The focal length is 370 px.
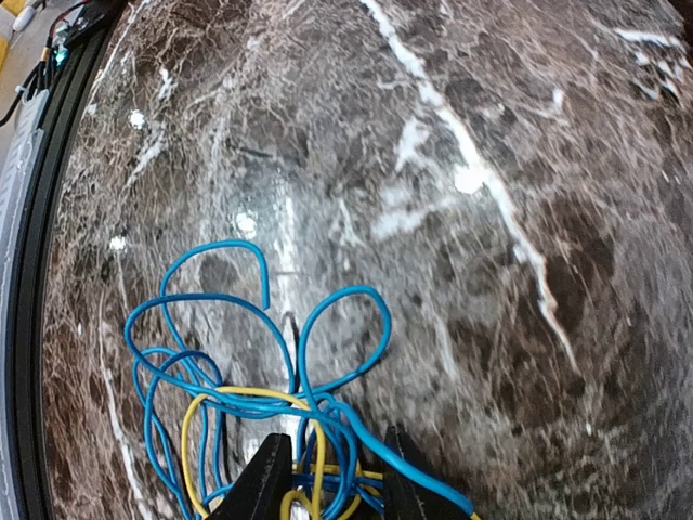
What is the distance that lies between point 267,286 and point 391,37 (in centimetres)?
10.9

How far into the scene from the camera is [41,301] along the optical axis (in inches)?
6.54

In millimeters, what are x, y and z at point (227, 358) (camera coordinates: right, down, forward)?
(-37, 33, 120)

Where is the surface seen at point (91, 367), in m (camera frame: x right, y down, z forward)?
(-0.113, 0.049, 0.141)

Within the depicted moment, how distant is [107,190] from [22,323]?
0.352 feet

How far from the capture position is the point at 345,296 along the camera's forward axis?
4.40 inches

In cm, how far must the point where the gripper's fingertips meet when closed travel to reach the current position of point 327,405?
1.4

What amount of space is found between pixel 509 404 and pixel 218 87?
171mm

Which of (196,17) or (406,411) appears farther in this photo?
(196,17)

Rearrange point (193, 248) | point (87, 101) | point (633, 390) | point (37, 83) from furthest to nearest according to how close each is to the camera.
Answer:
point (37, 83) → point (87, 101) → point (193, 248) → point (633, 390)

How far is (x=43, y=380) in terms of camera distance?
0.153 meters

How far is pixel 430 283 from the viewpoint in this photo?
105 mm

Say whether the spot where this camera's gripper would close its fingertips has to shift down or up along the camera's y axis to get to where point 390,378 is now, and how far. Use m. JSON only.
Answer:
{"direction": "up", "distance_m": 0.018}

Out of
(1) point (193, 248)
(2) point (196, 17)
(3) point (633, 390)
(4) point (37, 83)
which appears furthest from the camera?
(4) point (37, 83)

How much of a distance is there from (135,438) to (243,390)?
63 millimetres

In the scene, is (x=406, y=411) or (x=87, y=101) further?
(x=87, y=101)

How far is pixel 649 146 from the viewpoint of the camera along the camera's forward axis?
90 mm

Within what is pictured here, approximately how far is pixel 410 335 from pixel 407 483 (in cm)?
4.3

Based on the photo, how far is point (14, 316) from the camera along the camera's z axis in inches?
6.92

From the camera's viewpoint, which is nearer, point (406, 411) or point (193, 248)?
point (406, 411)

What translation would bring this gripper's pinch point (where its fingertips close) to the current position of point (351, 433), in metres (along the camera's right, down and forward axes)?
(0.004, -0.004, 0.002)

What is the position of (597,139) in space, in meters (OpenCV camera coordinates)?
(0.086, -0.040, 0.097)

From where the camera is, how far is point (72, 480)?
133 mm

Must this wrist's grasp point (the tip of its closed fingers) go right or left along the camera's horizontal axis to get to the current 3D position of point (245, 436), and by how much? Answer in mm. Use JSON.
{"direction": "left", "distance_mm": 31}

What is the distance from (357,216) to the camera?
117 mm

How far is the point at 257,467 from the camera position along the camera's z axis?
0.074 m

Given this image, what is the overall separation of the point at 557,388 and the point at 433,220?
61 mm
